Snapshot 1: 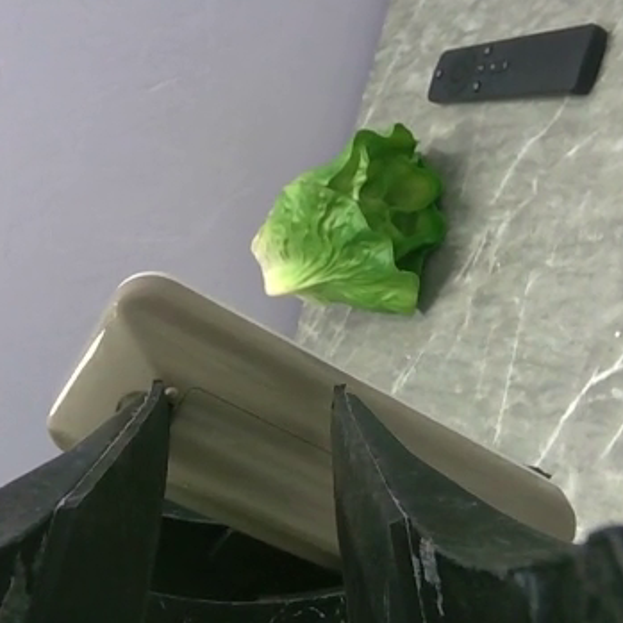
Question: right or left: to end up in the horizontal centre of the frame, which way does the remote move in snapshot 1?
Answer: Left

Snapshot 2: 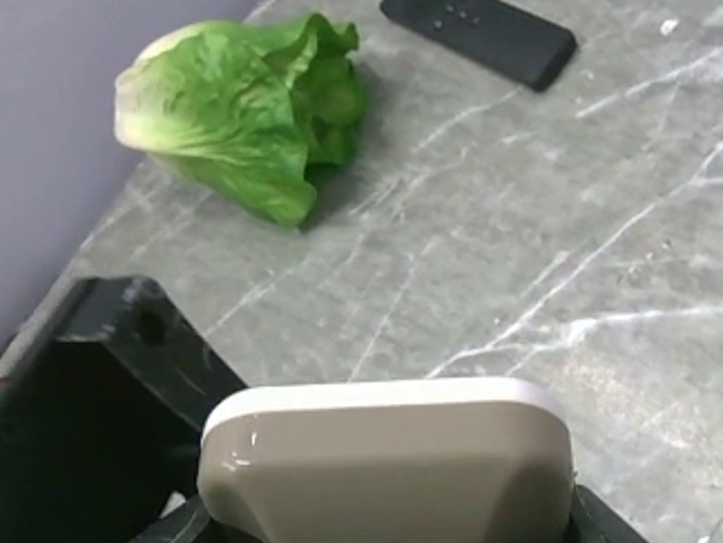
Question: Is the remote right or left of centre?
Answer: Right

